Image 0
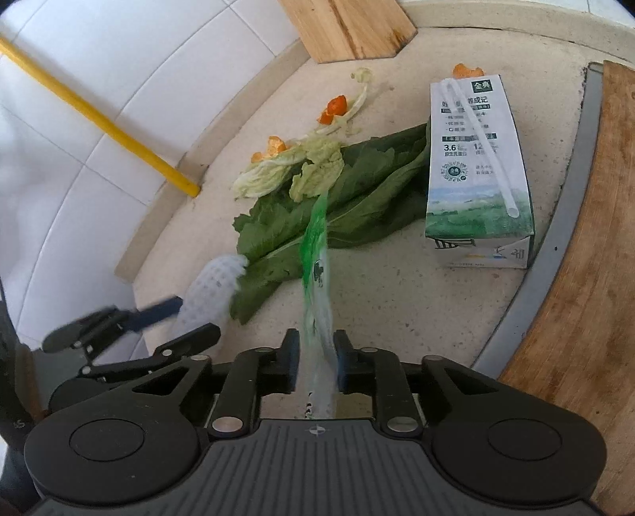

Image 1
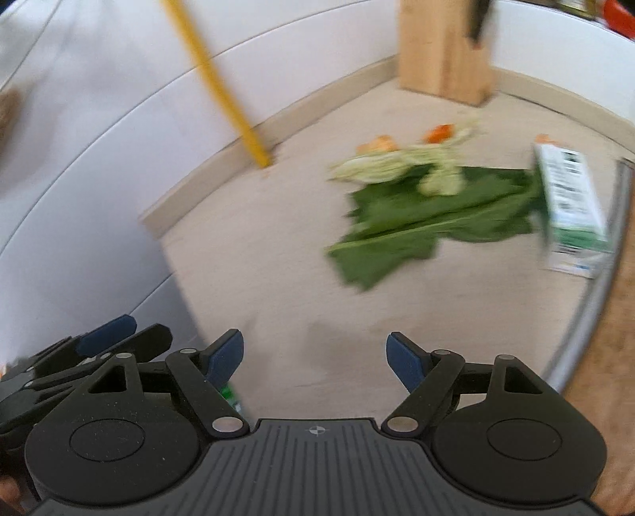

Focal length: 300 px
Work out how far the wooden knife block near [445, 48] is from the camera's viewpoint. 11.8 inches.
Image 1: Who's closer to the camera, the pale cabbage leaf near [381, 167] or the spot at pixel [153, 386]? The spot at pixel [153, 386].
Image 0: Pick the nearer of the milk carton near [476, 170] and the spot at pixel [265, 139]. The milk carton near [476, 170].
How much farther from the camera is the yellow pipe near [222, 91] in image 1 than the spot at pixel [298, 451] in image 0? 10.5 inches.
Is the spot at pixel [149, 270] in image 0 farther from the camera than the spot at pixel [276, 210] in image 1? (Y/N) Y.
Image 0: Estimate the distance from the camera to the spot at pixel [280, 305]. 8.4 inches.
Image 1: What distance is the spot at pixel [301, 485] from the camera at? 1.6 inches.
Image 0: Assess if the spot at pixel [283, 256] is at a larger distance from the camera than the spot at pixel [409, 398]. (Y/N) Y.
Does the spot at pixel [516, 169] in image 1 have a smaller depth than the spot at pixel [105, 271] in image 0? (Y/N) Y.
